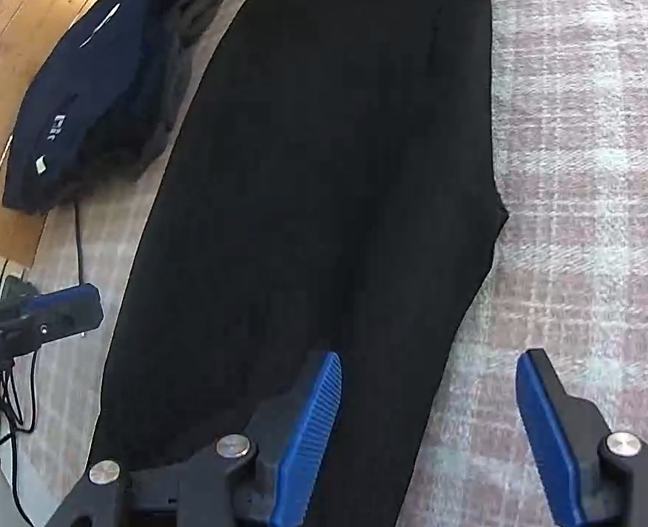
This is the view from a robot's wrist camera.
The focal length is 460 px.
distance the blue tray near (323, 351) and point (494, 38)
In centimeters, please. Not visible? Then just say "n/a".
n/a

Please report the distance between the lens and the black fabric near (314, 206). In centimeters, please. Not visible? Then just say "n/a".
20.4cm

